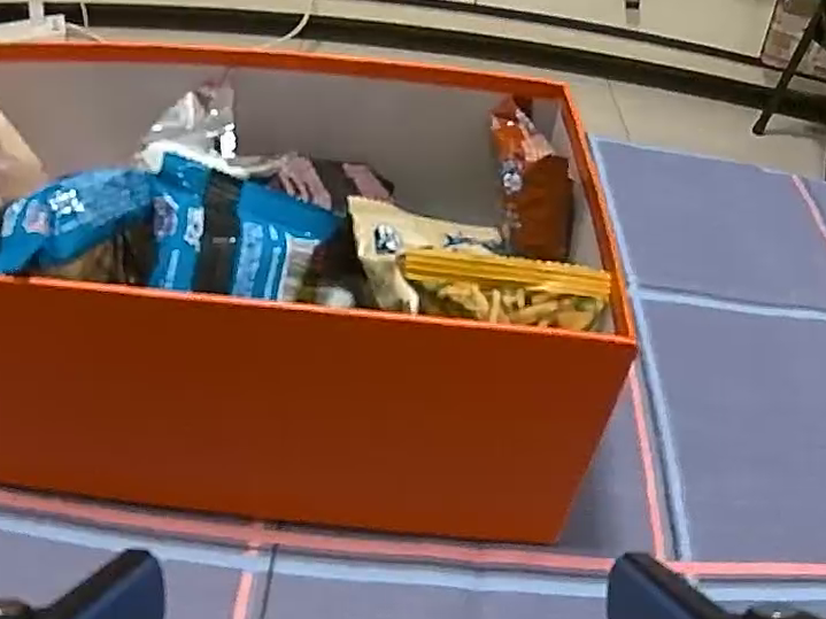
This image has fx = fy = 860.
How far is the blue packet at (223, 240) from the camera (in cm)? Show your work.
Physical size ≈ 5.9 cm
Opposite edges: (153, 216), (308, 270)
Apparent size = √((308 − 153)² + (270 − 216)²) = 164 px
Distance = focal length × physical size / apparent size = 860 × 5.9 / 164 = 30.9 cm
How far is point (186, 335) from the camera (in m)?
0.238
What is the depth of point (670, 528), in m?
0.318
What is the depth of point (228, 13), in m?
1.513
